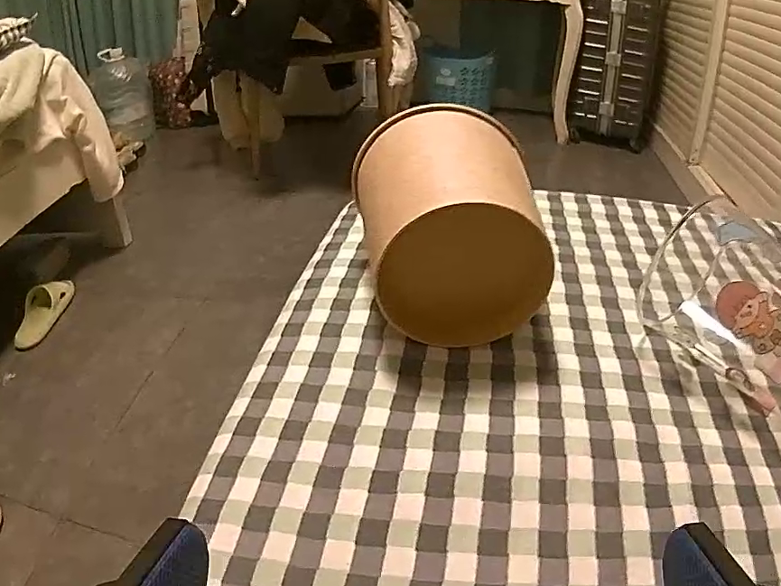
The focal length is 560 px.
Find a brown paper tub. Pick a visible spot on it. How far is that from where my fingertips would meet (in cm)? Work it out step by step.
Where the fingertips would meet: pixel (433, 513), depth ≈ 13.1 cm
Brown paper tub: pixel (462, 261), depth ≈ 20.8 cm
Ahead = object depth − fingertip depth = 20.8 − 13.1 = 7.7 cm
Right of the fingertips ≈ 1.1 cm
Down from the fingertips ≈ -7.5 cm
Total distance = √(ahead² + right² + down²) = √(7.7² + 1.1² + (-7.5)²) = 10.8 cm
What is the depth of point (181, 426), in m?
0.865
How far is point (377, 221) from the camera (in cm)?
21.3
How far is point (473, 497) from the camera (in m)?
0.176
